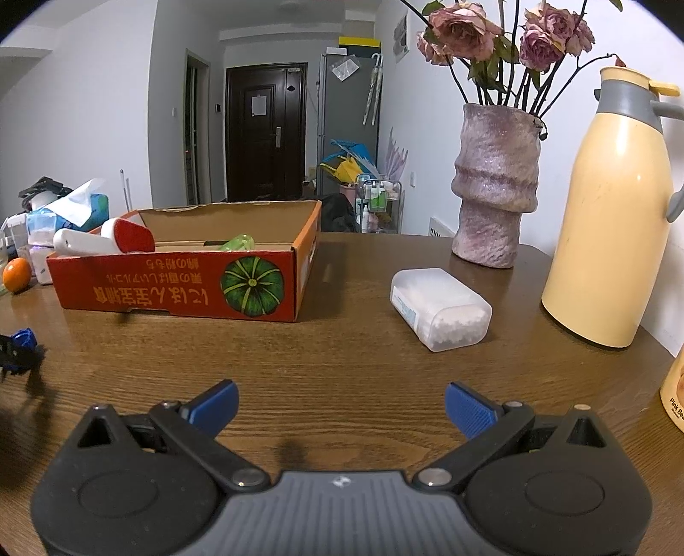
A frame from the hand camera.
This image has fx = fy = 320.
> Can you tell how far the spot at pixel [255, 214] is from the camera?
0.46 m
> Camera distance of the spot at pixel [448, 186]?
1.22 m
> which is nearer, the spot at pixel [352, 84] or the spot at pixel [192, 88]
The spot at pixel [352, 84]
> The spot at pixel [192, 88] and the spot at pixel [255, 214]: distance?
3.74 m
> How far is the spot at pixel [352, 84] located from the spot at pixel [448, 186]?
1.94 m
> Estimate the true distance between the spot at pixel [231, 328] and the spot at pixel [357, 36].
3.88 m
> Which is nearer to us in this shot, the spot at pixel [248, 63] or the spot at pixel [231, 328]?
The spot at pixel [231, 328]
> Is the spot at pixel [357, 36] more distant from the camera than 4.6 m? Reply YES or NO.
NO
